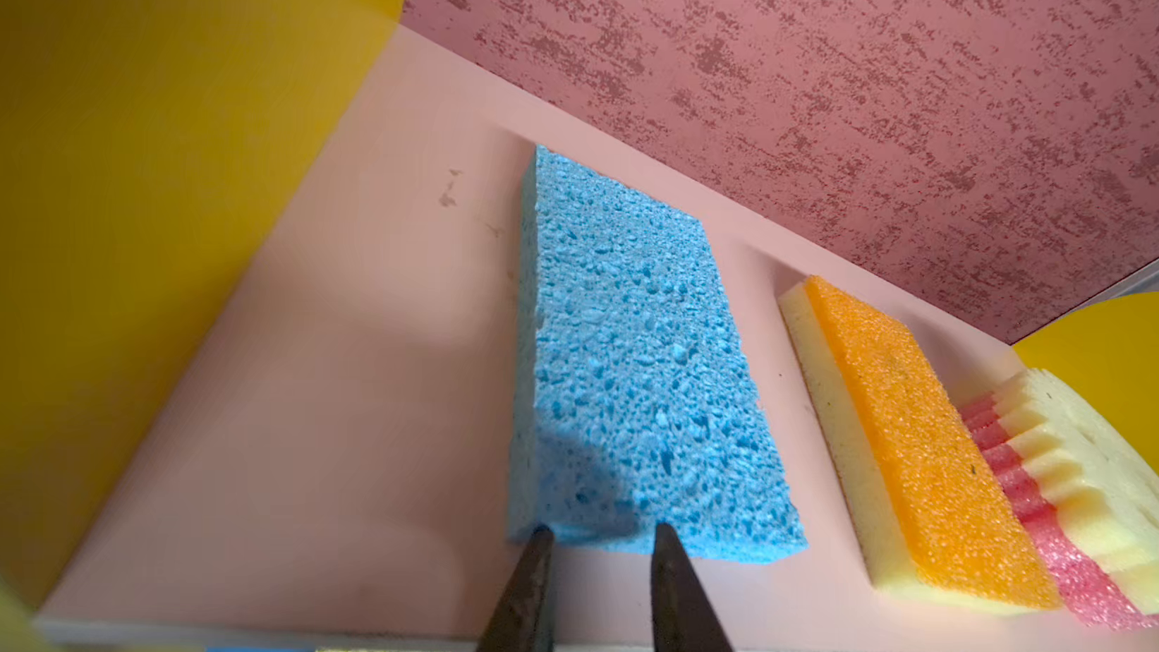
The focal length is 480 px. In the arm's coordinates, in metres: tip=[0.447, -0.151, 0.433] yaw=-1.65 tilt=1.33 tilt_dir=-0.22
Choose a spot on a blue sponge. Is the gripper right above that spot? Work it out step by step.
Blue sponge: pixel (643, 444)
Spot straight below the gripper: (599, 556)
Offset right in the image ≈ 0.011 m
Offset up in the image ≈ 0.024 m
Image right, in the arm's axes = (cos(yaw), sin(yaw)) = (cos(-1.65), sin(-1.65)) = (-0.079, -0.997)
Image up, in the arm's axes = (-sin(yaw), cos(yaw)) = (0.997, -0.079)
Move = offset right · image right + offset up · image up = 0.011 · (-0.079, -0.997) + 0.024 · (0.997, -0.079) = (0.023, -0.013) m
Goal = tip + move = (0.447, -0.151) + (0.023, -0.013) = (0.470, -0.164) m
Distance to move = √(0.023² + (-0.013)²) = 0.026 m
Lined up (within 0.02 m)? 0.026 ≥ 0.02, so no
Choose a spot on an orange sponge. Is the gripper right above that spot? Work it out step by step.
Orange sponge: pixel (944, 543)
Spot straight below the gripper: (599, 556)
Offset right in the image ≈ 0.118 m
Offset up in the image ≈ 0.020 m
Image right, in the arm's axes = (cos(yaw), sin(yaw)) = (cos(-1.65), sin(-1.65)) = (-0.079, -0.997)
Image up, in the arm's axes = (-sin(yaw), cos(yaw)) = (0.997, -0.079)
Move = offset right · image right + offset up · image up = 0.118 · (-0.079, -0.997) + 0.020 · (0.997, -0.079) = (0.011, -0.119) m
Goal = tip + move = (0.447, -0.151) + (0.011, -0.119) = (0.458, -0.270) m
Distance to move = √(0.011² + (-0.119)²) = 0.120 m
Lined up (within 0.02 m)? 0.120 ≥ 0.02, so no
